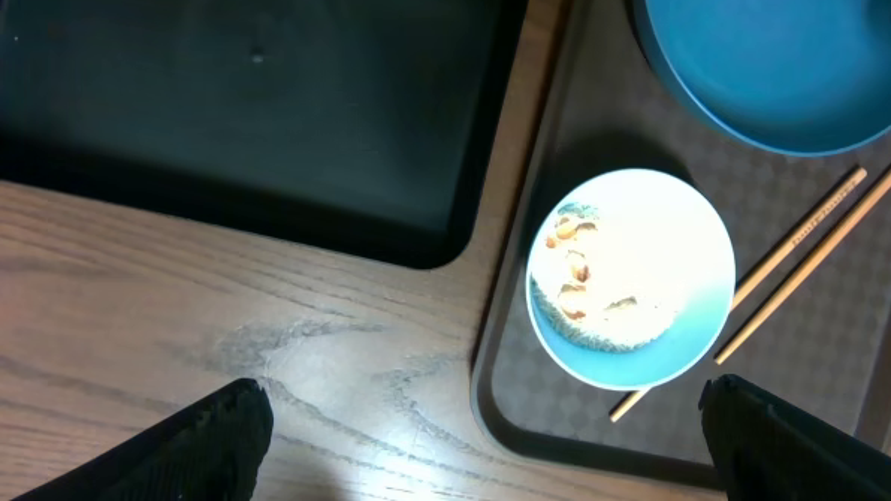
Input: Would a 30cm advance of the TCP along its approach vector fall short of the small light-blue bowl seen at [685, 234]?
Output: no
Input: is the black tray seen at [828, 353] on the gripper's right side
Output: yes
Input: Along the approach direction, how far is the black tray seen at [828, 353] past the fingertips? Roughly is fine.
Output: Around 20cm to go.
Input: Test item: indicate whether the small light-blue bowl seen at [685, 234] is located left or right of the gripper.
Output: Right!
